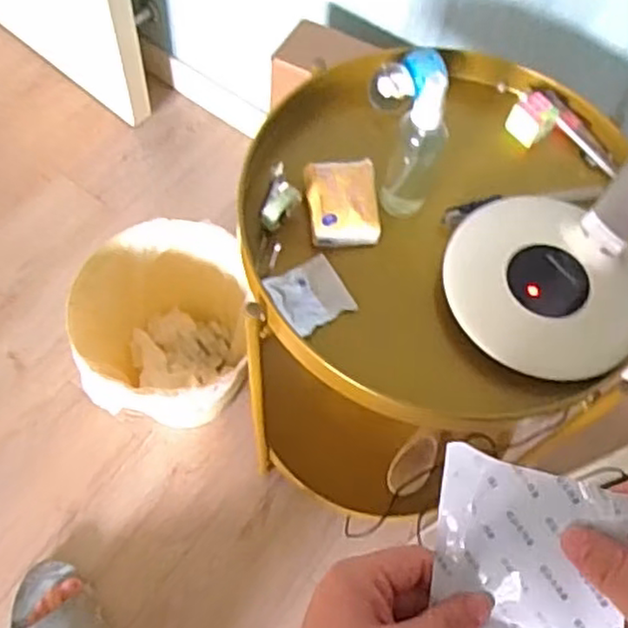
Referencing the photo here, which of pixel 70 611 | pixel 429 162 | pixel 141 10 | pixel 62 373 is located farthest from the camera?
pixel 141 10

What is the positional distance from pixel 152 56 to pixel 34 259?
0.429 meters

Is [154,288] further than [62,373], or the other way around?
[62,373]

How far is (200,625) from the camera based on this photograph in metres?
0.885

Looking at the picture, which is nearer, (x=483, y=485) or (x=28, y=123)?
(x=483, y=485)

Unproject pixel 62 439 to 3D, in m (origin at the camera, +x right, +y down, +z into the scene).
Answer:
(-0.357, 0.178, 0.980)

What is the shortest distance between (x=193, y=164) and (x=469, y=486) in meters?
0.923

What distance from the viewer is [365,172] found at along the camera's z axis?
1.960ft

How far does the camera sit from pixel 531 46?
0.770 metres

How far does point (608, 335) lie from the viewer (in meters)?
0.543

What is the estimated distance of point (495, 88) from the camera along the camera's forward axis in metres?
0.679

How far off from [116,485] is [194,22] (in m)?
0.729

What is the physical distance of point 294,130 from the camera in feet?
2.073

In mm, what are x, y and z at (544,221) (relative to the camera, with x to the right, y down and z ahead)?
(196, -79, 584)

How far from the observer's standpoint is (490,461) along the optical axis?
1.228ft

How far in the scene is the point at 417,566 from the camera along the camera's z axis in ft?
1.251

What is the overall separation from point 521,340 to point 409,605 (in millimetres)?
234

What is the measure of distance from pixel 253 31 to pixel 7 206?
1.623 ft

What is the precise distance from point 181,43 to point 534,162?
73.9cm

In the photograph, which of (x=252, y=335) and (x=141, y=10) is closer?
(x=252, y=335)

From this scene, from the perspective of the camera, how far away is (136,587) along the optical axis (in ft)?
2.953

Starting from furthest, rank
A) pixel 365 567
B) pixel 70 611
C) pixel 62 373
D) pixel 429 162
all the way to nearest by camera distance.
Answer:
pixel 62 373
pixel 70 611
pixel 429 162
pixel 365 567

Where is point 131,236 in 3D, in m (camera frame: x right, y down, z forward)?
(-0.230, -0.098, 0.862)
